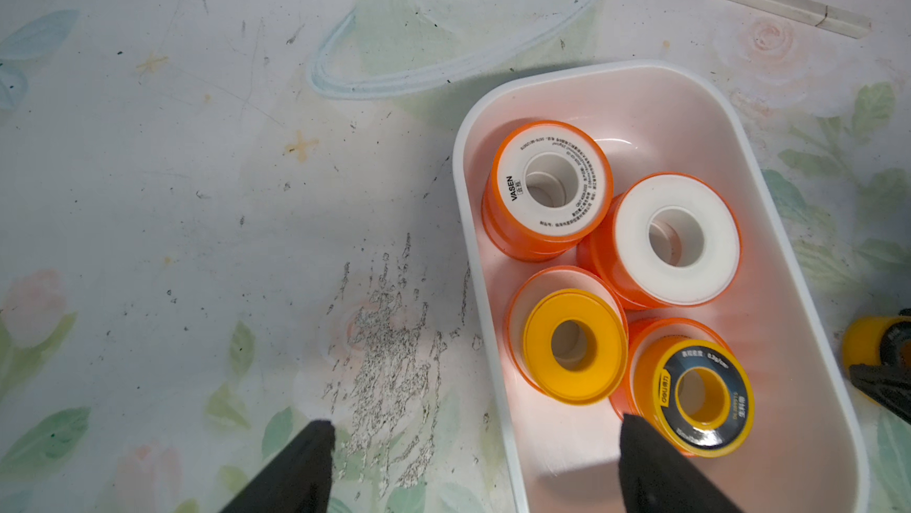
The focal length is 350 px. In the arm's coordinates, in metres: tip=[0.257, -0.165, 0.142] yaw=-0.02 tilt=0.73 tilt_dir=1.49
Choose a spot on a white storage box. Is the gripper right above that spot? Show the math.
White storage box: pixel (460, 191)
Going straight down, the gripper lands at: (462, 362)
Offset right in the image ≈ -0.004 m
Offset up in the image ≈ 0.085 m
Image right, in the arm's axes = (cos(yaw), sin(yaw)) = (cos(-0.02), sin(-0.02)) = (1.000, -0.020)
Image up, in the arm's axes = (-sin(yaw), cos(yaw)) = (0.020, 1.000)
Move = offset right × image right + offset up × image up = -0.004 × (1.000, -0.020) + 0.085 × (0.020, 1.000) = (-0.002, 0.085) m
New position = tip + move = (0.257, -0.165) + (-0.002, 0.085) = (0.255, -0.080) m
Length of the move = √((-0.002)² + 0.085²) = 0.085 m
Lined up (within 0.02 m)? 0.085 ≥ 0.02, so no
